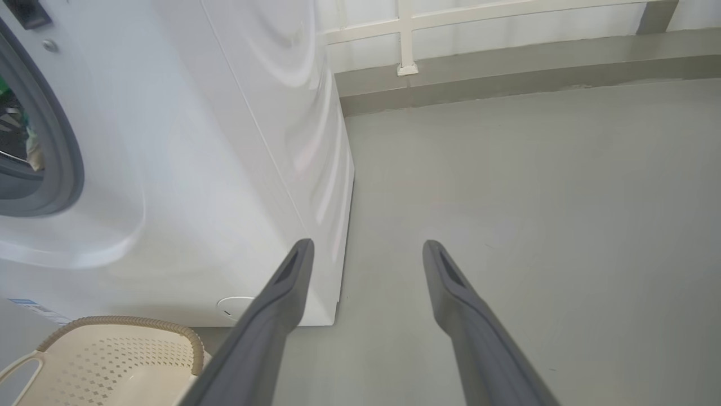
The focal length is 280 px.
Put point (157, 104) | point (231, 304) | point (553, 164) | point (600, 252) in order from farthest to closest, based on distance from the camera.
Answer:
1. point (553, 164)
2. point (600, 252)
3. point (231, 304)
4. point (157, 104)

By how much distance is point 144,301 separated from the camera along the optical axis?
39.9cm

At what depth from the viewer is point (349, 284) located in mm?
503

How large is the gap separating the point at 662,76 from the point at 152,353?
4.564 feet

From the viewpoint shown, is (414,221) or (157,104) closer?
(157,104)

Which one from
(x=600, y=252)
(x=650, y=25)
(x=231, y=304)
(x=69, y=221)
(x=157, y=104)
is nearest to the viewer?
(x=157, y=104)

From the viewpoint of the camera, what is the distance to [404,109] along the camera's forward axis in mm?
888

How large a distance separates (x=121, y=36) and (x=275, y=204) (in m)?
0.159

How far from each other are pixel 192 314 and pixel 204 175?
1.048 feet

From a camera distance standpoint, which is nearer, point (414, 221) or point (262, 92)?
point (262, 92)

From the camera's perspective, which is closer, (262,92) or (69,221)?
(262,92)

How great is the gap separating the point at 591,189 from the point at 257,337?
2.240 feet

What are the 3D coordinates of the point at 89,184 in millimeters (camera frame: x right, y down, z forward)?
(-260, -18, 255)

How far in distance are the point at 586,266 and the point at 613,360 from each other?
143 mm

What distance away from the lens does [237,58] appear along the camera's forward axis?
21.2 cm

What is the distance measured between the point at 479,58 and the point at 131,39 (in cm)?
100.5

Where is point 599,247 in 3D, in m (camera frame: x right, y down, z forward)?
(0.405, 0.075, 0.453)

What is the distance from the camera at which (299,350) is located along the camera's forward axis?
1.417ft

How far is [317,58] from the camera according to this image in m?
0.435

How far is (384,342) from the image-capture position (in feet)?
1.362

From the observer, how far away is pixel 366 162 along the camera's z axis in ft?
2.439

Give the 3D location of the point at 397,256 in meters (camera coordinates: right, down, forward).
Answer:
(0.073, 0.101, 0.519)

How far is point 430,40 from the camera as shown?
3.016ft
